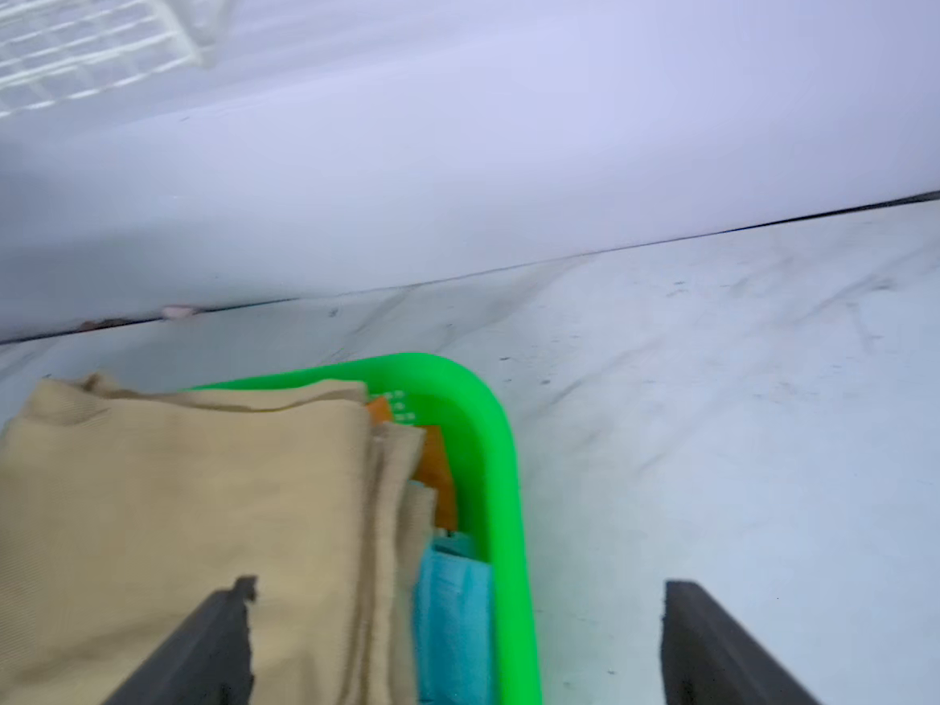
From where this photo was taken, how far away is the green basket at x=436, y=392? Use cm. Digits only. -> 32.9
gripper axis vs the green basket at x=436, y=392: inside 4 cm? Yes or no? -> No.
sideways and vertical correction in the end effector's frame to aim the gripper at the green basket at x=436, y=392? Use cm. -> left by 1.1 and down by 10.0
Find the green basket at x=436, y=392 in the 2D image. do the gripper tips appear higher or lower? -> Lower.
